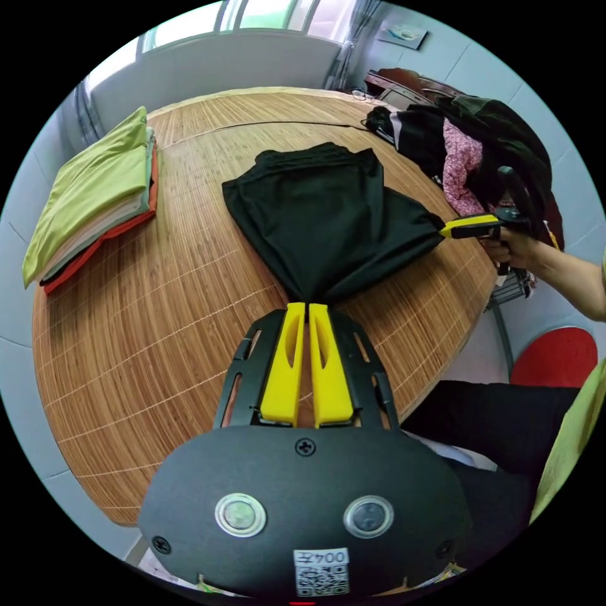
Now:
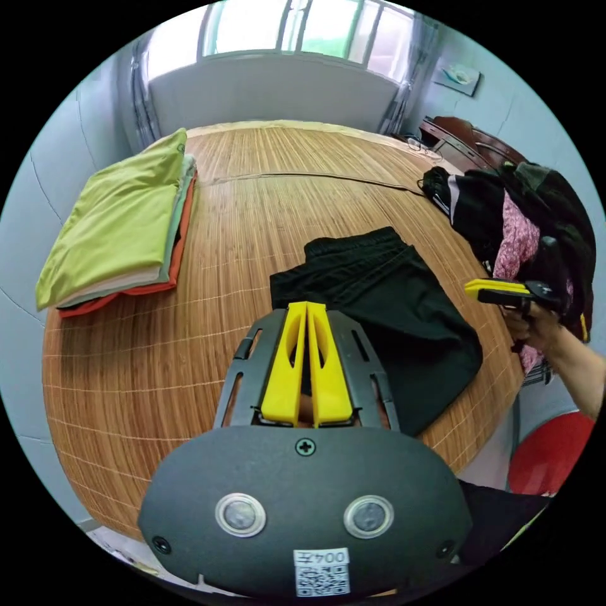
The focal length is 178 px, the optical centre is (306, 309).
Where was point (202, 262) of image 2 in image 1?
[176, 192]
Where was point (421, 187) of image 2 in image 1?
[365, 124]
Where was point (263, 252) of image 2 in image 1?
[228, 174]
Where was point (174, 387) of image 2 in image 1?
[161, 287]
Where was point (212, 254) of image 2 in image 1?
[184, 185]
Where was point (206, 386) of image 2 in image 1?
[191, 273]
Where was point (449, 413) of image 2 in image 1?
[426, 280]
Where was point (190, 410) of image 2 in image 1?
[179, 301]
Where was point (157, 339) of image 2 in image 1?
[142, 256]
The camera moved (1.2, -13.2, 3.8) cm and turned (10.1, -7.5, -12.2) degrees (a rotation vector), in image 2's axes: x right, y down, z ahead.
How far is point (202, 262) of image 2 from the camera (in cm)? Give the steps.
Match in image 1: (176, 192)
Lens distortion: too large to triangulate
Estimated depth ≈ 25.6 cm
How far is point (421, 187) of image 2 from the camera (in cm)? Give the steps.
Match in image 1: (365, 124)
Lens distortion: too large to triangulate
Estimated depth ≈ 51.2 cm
